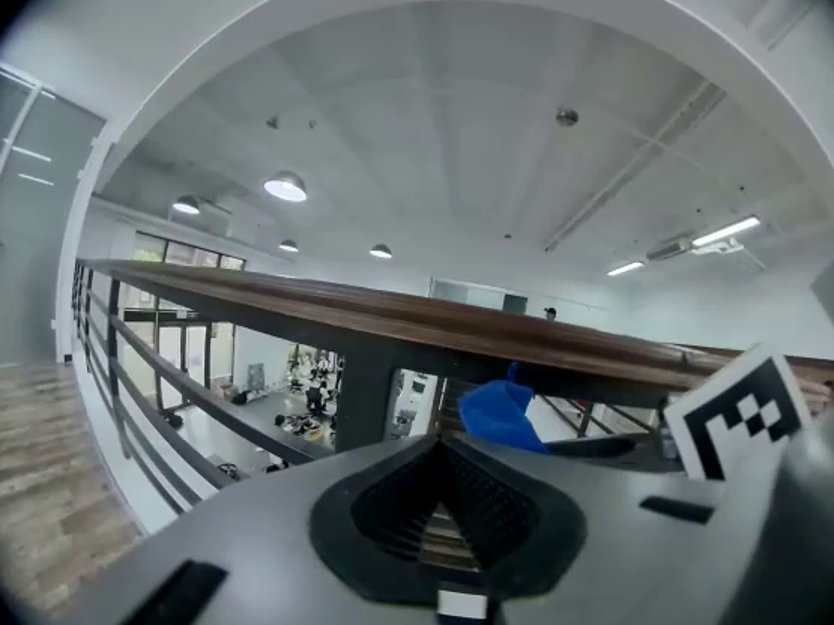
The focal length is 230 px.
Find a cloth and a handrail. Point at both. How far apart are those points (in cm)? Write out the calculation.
Cloth: at (499, 413), depth ≈ 20.2 cm
Handrail: at (403, 319), depth ≈ 22.8 cm
Offset in the image plane ≈ 13.0 cm
Depth offset = 22.8 − 20.2 = 2.6 cm
Total distance = √(offset in the image plane² + depth offset²) = √(13.0² + 2.6²) = 13.3 cm
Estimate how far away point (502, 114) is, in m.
2.233
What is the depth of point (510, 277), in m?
6.123
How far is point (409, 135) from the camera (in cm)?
288.7
